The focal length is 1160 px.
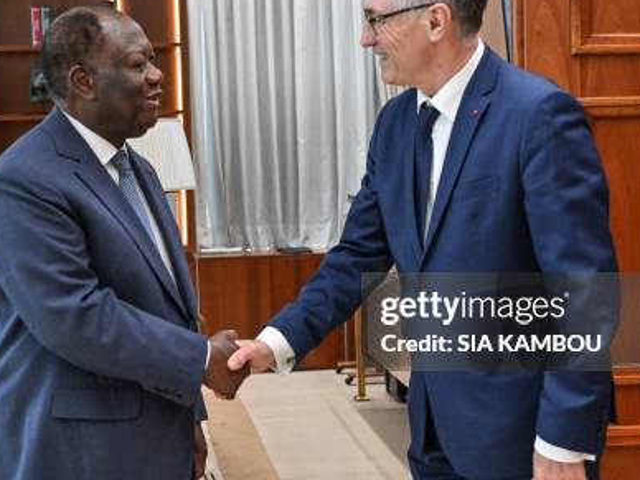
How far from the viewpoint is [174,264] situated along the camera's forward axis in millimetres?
2164

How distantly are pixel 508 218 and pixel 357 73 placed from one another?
5.91m

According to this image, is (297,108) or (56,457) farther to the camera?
(297,108)

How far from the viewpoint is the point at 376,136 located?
7.52 ft

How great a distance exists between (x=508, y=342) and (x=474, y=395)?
0.11m

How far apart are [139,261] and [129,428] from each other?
282mm

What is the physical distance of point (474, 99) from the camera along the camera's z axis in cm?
204

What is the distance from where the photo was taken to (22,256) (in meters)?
1.84

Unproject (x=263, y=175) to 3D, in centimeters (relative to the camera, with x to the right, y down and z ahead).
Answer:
(-38, -43, 772)

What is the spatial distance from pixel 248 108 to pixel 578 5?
5.06 m

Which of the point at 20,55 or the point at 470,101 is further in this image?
the point at 20,55

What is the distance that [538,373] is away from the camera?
203 cm

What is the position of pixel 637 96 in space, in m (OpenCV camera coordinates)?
(0.75, -0.34, 2.78)

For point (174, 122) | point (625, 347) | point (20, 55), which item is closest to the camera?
point (625, 347)

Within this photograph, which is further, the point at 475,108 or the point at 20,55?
the point at 20,55

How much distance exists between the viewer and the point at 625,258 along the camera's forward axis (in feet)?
9.10

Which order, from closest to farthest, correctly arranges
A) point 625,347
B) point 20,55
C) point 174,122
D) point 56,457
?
point 56,457 < point 625,347 < point 174,122 < point 20,55

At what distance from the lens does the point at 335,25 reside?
303 inches

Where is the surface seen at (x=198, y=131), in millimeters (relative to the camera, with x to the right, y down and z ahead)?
(-802, -720, 7632)

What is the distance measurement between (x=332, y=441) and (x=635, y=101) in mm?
3190

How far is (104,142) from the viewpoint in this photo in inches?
81.0

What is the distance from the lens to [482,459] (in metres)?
2.04

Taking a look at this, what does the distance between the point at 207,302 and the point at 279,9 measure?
2033 millimetres
